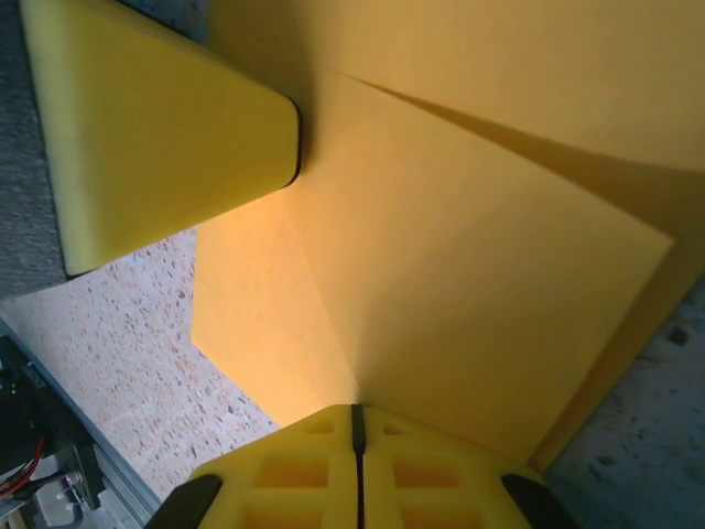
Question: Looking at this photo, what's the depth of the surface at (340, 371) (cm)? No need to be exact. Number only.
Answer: 9

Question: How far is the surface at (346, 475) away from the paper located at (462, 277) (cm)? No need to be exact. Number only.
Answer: 3

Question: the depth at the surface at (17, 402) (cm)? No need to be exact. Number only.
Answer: 33

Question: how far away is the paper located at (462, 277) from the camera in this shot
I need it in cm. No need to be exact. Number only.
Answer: 7

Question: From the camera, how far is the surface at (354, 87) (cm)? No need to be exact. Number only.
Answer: 7

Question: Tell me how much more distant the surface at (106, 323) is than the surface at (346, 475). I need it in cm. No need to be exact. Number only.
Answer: 13

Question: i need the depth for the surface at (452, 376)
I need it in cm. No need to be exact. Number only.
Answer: 7

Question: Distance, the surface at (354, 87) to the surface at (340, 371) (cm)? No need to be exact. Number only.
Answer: 6

